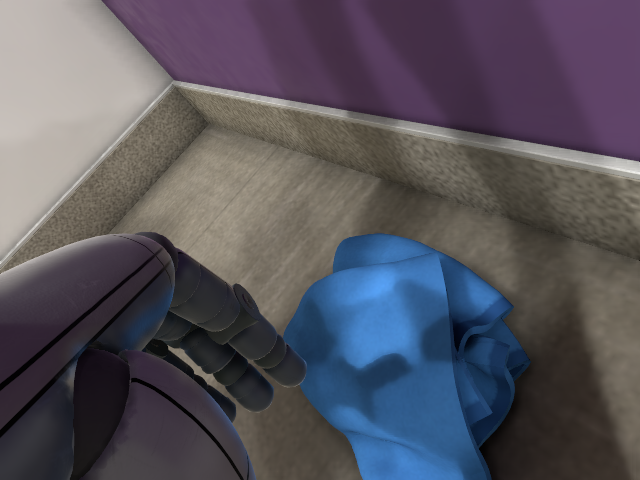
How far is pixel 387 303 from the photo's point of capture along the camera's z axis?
0.25 meters

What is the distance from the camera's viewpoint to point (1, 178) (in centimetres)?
56.2

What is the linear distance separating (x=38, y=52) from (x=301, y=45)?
1.284ft

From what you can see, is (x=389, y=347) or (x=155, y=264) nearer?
(x=155, y=264)

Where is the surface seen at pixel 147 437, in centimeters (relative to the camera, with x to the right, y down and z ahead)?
(-2.7, 3.1, 7.3)

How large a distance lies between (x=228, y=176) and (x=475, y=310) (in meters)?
0.38

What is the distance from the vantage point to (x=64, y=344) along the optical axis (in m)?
0.07

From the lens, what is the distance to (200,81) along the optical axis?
1.856 feet

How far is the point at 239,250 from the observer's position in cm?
46.4

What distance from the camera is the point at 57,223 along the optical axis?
0.61m

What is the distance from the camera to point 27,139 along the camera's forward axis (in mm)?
565

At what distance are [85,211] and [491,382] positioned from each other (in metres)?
0.56

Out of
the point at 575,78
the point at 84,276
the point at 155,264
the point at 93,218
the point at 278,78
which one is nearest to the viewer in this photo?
the point at 84,276

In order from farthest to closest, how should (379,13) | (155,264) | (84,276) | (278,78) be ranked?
1. (278,78)
2. (379,13)
3. (155,264)
4. (84,276)

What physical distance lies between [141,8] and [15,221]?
0.31 meters

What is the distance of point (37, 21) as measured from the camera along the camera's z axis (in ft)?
1.75

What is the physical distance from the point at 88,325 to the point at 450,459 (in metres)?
0.20

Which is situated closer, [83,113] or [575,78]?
[575,78]

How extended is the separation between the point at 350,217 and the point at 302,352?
160 millimetres

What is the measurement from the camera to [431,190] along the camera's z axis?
36.4 cm

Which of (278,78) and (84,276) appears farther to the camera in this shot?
(278,78)

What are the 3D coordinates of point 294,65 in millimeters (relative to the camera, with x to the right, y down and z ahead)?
(-20, -136, 362)

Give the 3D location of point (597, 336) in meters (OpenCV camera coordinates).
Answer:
(0.148, 0.051, 0.248)
